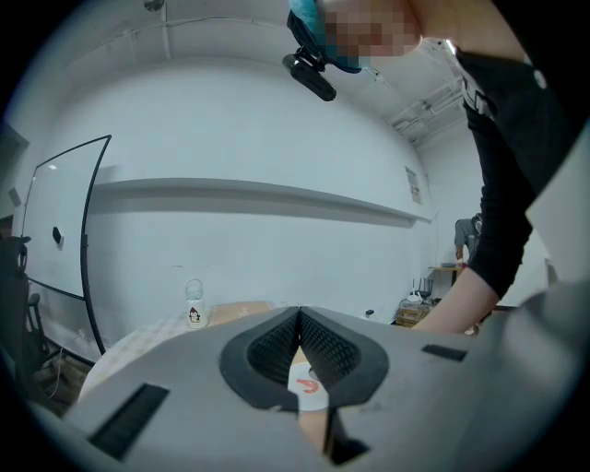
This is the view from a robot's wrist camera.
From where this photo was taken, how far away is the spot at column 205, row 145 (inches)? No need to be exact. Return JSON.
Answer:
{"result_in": 25}
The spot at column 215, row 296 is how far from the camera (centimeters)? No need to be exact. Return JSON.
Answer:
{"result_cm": 73}
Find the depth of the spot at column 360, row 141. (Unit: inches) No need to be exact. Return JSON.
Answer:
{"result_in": 44}
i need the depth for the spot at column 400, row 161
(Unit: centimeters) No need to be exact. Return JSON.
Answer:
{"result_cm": 141}
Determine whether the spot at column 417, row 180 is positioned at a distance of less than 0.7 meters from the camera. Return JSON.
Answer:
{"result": false}
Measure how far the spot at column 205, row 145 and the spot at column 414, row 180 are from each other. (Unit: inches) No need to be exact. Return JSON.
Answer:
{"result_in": 95}
